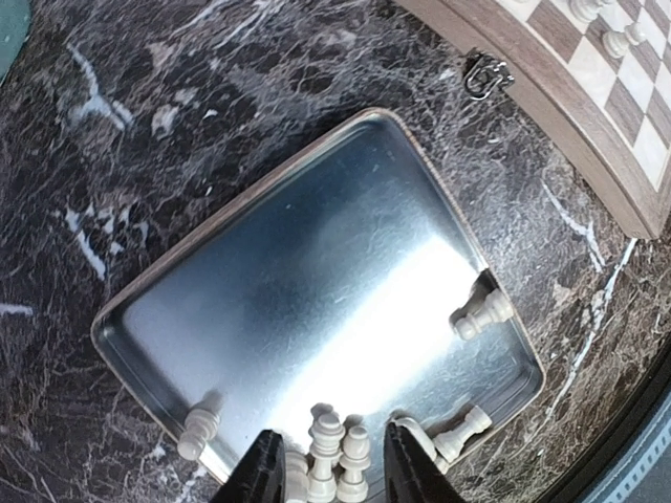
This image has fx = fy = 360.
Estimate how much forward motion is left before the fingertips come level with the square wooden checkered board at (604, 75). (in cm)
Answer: 10.5 cm
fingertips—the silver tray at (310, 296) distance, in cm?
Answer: 7.4 cm
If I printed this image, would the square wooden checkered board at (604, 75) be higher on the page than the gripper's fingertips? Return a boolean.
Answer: true
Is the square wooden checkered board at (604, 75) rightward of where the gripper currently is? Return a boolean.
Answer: true
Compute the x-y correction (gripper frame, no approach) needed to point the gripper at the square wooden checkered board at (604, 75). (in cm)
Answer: right by 14.9 cm / up by 11.9 cm
